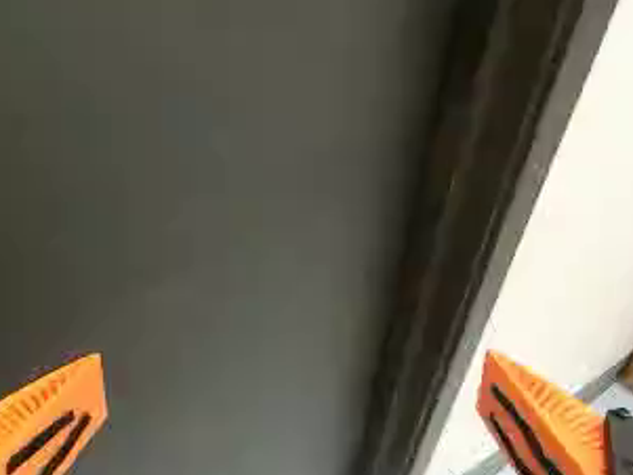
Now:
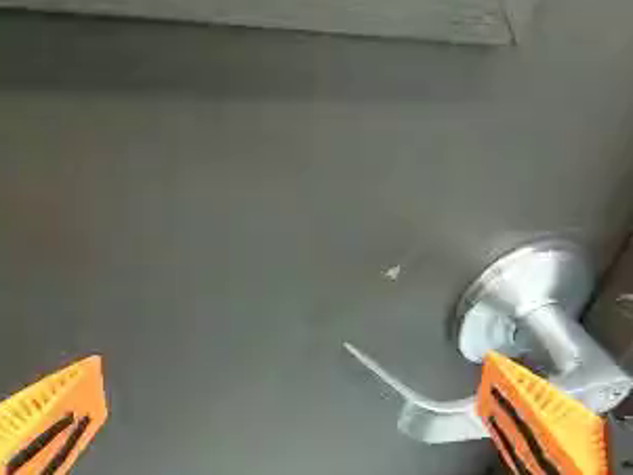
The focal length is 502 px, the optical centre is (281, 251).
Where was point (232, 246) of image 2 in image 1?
out of view
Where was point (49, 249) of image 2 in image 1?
out of view
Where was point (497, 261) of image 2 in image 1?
out of view
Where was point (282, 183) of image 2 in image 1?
out of view
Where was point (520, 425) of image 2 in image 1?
on the gripper
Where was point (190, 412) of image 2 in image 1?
out of view
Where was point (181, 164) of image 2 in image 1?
out of view
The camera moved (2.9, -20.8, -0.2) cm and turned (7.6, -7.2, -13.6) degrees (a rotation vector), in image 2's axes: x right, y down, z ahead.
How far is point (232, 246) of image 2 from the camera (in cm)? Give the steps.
Same point in image 1: out of view, so can't triangulate
Depth ≈ 21.7 cm
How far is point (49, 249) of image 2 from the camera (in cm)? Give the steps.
Same point in image 1: out of view, so can't triangulate
Depth ≈ 19.3 cm
